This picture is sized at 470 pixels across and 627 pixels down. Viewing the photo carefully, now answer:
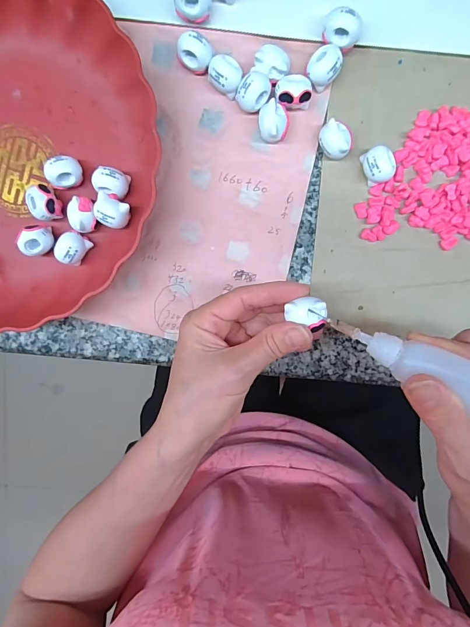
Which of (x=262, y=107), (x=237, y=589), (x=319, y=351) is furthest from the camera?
(x=319, y=351)

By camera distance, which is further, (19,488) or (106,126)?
(19,488)

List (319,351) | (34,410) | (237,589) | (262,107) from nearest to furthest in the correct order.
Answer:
(237,589) < (262,107) < (319,351) < (34,410)

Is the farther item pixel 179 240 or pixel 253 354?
pixel 179 240

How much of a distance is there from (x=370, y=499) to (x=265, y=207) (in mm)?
297

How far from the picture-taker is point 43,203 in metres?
0.267

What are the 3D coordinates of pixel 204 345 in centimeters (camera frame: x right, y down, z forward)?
(-2.0, 2.1, 22.9)

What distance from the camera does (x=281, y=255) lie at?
0.928 feet

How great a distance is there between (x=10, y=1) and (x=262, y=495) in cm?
42.4

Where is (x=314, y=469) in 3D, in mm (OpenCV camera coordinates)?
(76, 151, 343)

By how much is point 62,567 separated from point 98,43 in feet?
1.277

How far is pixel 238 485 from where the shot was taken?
1.038 ft

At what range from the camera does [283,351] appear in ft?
0.723

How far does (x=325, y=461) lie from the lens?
34.8 centimetres

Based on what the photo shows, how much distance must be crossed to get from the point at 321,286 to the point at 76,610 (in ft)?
1.008

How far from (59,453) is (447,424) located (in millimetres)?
1222

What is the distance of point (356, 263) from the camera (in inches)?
11.19

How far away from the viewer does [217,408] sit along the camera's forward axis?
0.218 m

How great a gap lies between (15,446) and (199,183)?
1.156 metres

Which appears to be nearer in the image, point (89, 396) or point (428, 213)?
point (428, 213)

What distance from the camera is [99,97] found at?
0.912 feet

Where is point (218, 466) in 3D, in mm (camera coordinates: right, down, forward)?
(-16, 151, 350)

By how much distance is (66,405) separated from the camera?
112.1 cm
